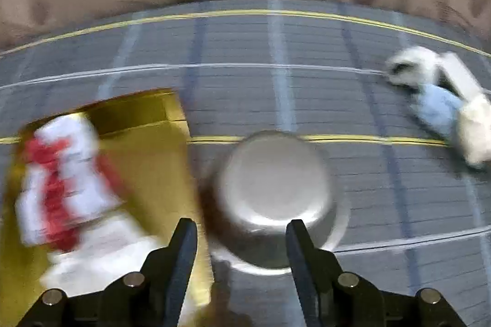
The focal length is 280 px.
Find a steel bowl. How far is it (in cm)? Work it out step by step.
Position in the image: (274, 180)
Edges: (213, 231), (330, 172)
Size in pixels = sqrt((330 - 213)^2 + (231 - 172)^2) = 131 px
True size: about 9.8 cm
Depth = focal length * true size / size in pixels = 280 * 9.8 / 131 = 20.9 cm
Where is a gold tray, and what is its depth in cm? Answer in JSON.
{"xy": [142, 128], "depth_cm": 27.3}
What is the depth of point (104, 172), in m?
0.180
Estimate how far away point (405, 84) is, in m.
0.301
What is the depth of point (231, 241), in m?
0.199
